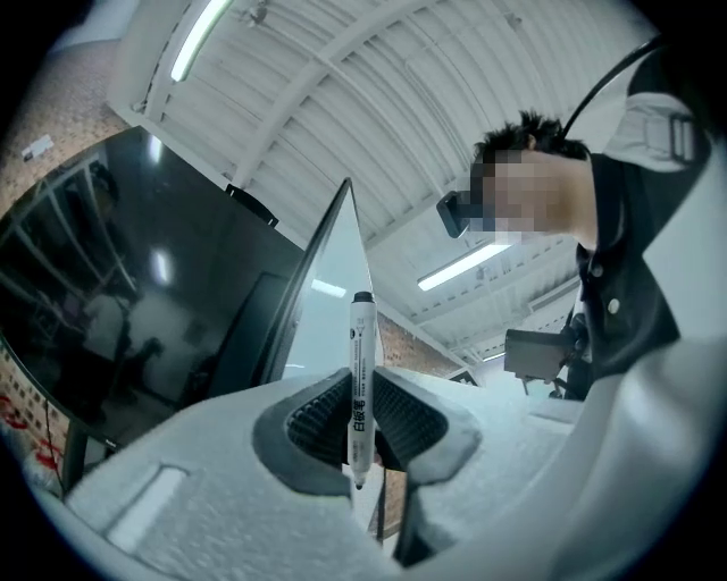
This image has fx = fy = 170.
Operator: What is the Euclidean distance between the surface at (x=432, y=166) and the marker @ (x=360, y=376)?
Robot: 1.86 m
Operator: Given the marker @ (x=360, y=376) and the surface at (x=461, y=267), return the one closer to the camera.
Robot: The marker @ (x=360, y=376)
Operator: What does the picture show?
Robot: A fisheye view of a gripper holding a marker upright, with a dark screen on the left and a person wearing head-mounted gear on the right, under a white beamed ceiling.
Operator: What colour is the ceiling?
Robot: White
